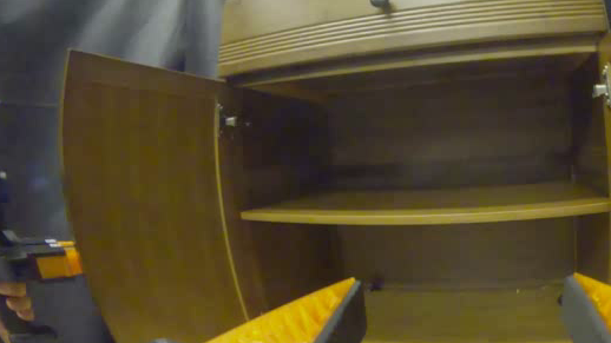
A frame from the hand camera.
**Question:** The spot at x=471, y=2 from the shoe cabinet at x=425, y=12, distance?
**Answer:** 6.0 centimetres.

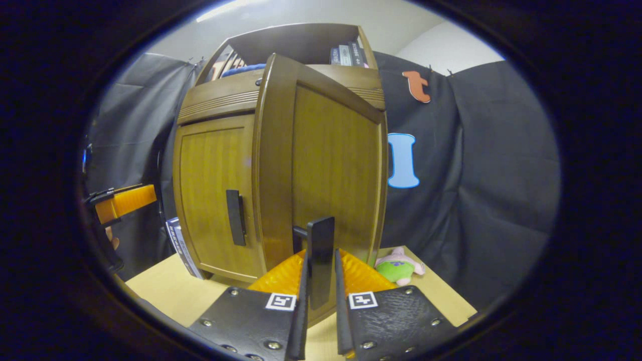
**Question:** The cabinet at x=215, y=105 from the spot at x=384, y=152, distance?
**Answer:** 42.8 centimetres.

